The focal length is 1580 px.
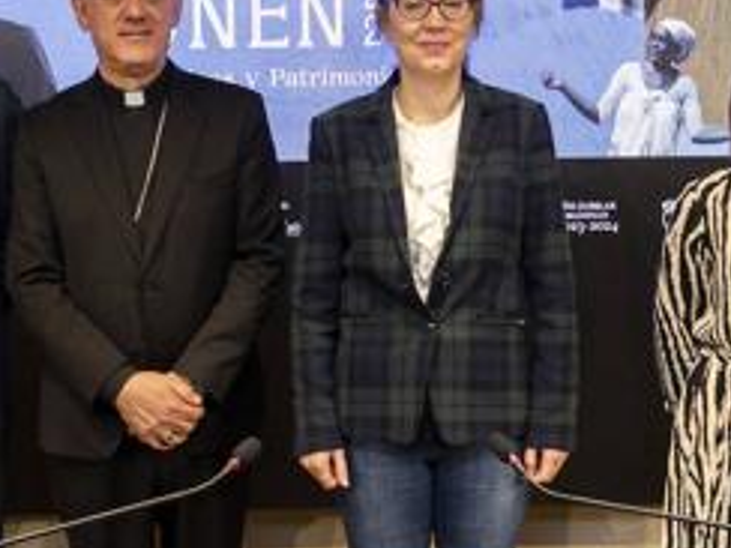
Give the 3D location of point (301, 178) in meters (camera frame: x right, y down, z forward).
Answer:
(-0.16, -0.23, 3.82)

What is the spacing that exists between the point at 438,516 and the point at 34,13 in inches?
63.7

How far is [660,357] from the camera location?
10.5ft

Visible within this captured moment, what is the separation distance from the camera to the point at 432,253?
2.97 metres

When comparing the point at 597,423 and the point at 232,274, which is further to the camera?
the point at 597,423

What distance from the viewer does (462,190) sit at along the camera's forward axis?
295 cm

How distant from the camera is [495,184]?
9.70 feet

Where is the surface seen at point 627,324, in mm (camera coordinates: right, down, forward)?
(642, 124, 3871)

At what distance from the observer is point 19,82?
3.81 m

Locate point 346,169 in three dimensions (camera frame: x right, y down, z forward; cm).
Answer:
(-4, -20, 299)

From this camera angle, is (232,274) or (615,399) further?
(615,399)

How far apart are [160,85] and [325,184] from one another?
1.43 ft

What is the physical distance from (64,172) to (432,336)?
80 cm

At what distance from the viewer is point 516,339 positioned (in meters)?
2.98

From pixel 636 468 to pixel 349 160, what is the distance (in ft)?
4.43

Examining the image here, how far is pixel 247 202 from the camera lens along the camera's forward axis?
10.3 feet

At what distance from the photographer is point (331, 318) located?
3014mm

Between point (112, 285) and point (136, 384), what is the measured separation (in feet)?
0.71

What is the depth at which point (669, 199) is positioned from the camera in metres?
3.83

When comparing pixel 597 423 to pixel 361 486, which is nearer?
pixel 361 486

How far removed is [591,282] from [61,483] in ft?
4.63
